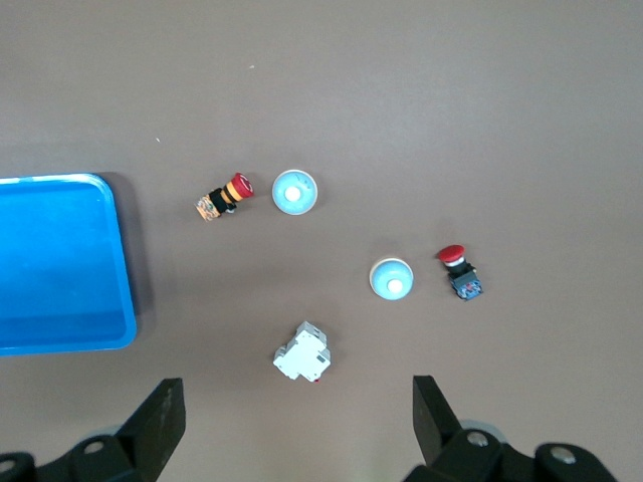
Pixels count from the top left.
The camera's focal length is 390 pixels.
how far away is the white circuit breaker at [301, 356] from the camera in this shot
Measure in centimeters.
~57.9 centimeters
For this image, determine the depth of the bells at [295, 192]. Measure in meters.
~0.525 meters
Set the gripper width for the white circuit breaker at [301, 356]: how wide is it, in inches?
~3.3 inches
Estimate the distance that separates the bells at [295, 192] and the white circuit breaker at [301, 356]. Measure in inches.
~9.6 inches
